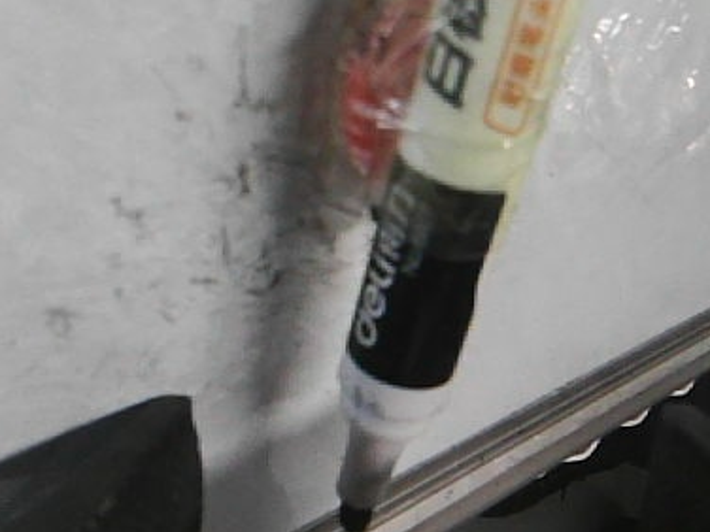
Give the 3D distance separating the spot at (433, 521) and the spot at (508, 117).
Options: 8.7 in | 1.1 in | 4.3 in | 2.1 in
4.3 in
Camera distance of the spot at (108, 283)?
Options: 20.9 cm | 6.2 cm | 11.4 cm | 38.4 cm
11.4 cm
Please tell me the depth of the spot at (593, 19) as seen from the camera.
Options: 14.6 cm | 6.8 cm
14.6 cm
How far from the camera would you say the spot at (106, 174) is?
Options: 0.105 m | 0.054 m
0.105 m
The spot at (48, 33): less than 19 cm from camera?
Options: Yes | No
Yes
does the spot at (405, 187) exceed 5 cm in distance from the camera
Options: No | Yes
Yes
